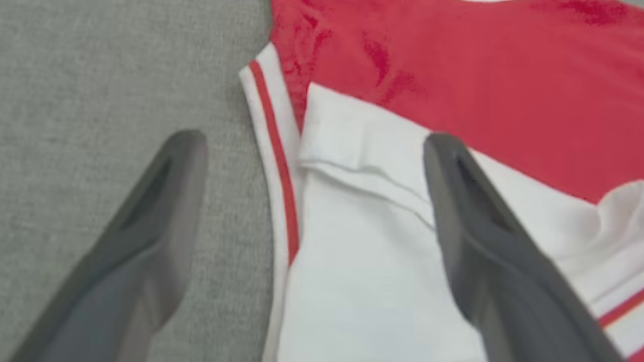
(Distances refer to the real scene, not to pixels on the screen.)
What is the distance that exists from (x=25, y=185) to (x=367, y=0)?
0.149 m

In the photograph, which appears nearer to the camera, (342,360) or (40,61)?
(342,360)

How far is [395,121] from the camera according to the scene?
0.200 m

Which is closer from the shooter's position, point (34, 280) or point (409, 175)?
point (34, 280)

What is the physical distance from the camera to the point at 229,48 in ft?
0.716

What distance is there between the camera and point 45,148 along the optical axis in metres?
0.179

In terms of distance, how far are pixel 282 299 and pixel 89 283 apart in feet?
0.333

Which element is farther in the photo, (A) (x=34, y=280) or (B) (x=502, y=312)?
(A) (x=34, y=280)

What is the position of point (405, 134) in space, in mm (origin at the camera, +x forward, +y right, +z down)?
(197, 28, -16)

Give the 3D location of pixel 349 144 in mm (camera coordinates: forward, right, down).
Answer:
(188, 9, -13)

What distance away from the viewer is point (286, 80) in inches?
8.16

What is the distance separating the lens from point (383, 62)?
0.733 ft

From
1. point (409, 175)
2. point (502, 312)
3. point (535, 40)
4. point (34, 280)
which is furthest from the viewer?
point (535, 40)

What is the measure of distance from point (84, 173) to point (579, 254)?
160mm

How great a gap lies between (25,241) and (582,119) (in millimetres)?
213

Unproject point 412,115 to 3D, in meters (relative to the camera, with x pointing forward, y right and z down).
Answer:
(0.212, 0.033, -0.025)

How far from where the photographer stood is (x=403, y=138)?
0.196 m

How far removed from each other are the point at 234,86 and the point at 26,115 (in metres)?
0.068

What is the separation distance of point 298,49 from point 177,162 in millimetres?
131

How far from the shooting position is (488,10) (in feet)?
0.868

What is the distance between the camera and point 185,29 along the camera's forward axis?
218mm

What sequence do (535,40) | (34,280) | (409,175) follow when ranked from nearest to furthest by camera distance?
(34,280), (409,175), (535,40)

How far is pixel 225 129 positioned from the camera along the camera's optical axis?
19.8 cm
